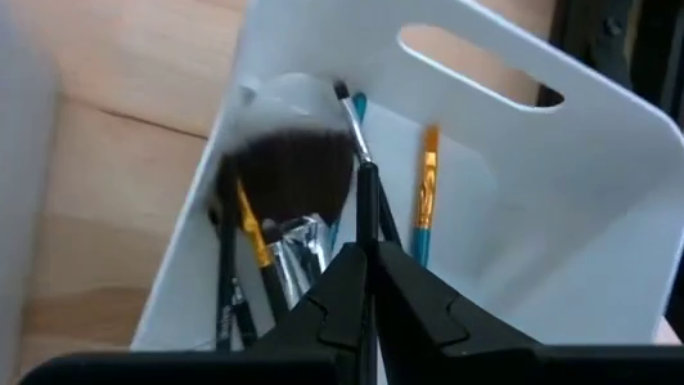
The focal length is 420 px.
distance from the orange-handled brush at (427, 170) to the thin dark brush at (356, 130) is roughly 1.4 in
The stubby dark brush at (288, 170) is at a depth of 6.6 in.
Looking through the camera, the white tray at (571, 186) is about 6.2 in away.
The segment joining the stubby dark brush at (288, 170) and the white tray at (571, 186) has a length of 4.3 in.
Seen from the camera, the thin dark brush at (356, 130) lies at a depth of 6.9 in.
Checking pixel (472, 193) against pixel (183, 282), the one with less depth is pixel (183, 282).
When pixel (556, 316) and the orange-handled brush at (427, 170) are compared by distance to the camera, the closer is pixel (556, 316).
